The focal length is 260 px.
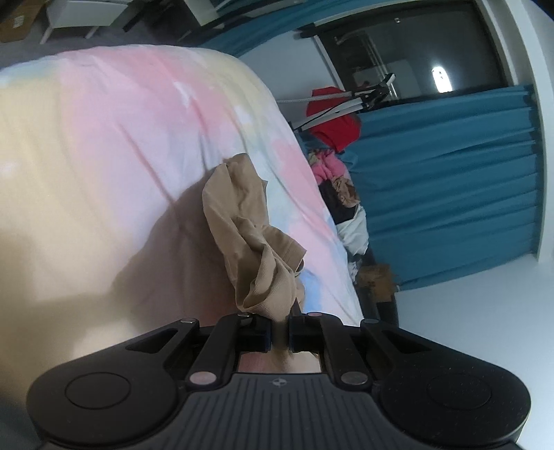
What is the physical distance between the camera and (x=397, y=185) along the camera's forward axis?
1.80m

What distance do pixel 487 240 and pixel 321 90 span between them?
189.9 cm

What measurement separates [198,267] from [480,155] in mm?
2111

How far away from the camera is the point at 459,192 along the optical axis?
166.3 centimetres

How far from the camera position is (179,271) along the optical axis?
0.984ft

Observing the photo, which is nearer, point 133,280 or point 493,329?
point 133,280

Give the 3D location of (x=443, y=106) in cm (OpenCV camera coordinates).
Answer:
(114.3, -94.8, 134.7)

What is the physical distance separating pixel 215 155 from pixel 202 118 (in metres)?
0.07

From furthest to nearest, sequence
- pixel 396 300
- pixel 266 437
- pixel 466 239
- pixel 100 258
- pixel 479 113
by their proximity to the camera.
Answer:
pixel 396 300
pixel 466 239
pixel 479 113
pixel 100 258
pixel 266 437

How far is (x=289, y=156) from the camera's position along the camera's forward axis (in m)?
0.70

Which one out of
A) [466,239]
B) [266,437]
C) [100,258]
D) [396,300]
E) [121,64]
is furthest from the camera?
[396,300]

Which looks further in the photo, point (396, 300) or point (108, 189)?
point (396, 300)

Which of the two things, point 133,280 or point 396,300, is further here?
point 396,300

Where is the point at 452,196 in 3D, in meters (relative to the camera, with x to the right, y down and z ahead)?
(1.379, -0.366, 1.698)

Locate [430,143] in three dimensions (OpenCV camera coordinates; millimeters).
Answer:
(1093, -712, 1534)

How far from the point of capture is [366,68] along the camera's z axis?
5.048 ft

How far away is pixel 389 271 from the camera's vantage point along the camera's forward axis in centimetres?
199.8

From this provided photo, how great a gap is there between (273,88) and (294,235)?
1471 mm

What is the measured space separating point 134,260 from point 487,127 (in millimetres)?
2185

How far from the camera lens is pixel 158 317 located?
0.25 metres

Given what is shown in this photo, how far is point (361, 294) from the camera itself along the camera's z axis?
155.7 centimetres

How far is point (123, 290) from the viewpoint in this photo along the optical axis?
0.736 ft

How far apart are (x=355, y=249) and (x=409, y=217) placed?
0.75 metres
